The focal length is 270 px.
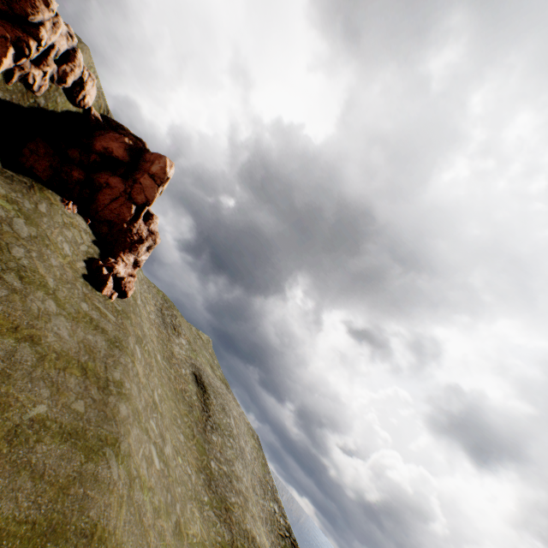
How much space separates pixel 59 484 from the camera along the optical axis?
9.30 meters

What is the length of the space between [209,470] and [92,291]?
804 inches

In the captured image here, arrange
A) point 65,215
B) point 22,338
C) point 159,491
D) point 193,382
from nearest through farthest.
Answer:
1. point 22,338
2. point 159,491
3. point 65,215
4. point 193,382

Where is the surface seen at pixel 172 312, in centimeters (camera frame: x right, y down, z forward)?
(-1756, 674, 4741)

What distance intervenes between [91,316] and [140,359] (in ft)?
17.0

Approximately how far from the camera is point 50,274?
46.8 feet

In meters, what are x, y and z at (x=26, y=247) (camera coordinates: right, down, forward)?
(-12.26, -1.34, 13.60)

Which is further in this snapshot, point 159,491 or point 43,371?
point 159,491

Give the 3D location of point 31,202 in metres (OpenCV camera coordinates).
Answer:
(-13.76, -4.05, 15.53)

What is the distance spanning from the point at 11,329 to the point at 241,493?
27.5 m

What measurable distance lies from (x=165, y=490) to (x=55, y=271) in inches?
564

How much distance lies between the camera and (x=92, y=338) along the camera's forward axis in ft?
48.8

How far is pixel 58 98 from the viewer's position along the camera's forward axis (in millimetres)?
18562

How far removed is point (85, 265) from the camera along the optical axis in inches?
707

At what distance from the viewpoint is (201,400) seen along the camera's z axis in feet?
115

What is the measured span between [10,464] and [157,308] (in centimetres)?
3469

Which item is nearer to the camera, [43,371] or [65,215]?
[43,371]

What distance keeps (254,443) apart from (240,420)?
8.00 metres

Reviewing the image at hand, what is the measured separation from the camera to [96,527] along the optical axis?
31.4ft

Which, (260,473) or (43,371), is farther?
(260,473)

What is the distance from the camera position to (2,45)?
14.2 metres

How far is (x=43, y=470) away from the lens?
9.12 metres

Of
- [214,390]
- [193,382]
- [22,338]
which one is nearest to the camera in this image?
[22,338]
